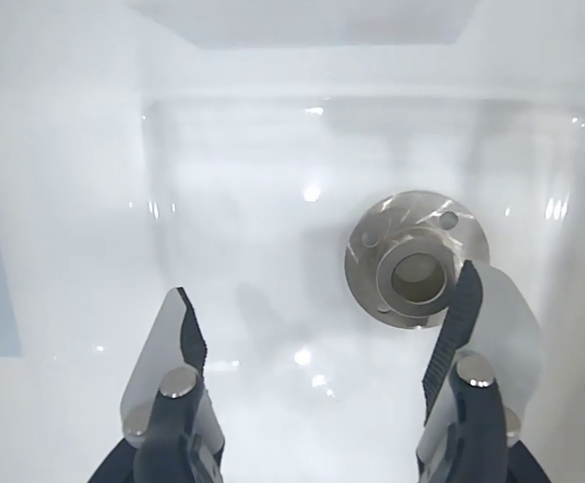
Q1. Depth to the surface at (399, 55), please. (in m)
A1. 0.134 metres.

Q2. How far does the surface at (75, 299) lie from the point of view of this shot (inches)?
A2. Close to 8.2 inches.

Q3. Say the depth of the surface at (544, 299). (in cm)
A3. Looks like 14.2 centimetres.

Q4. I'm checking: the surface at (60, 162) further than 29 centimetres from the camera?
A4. No.

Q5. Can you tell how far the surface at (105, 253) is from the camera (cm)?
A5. The depth is 19.5 centimetres.

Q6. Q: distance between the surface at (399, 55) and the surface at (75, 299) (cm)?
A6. Just about 20.3 centimetres.

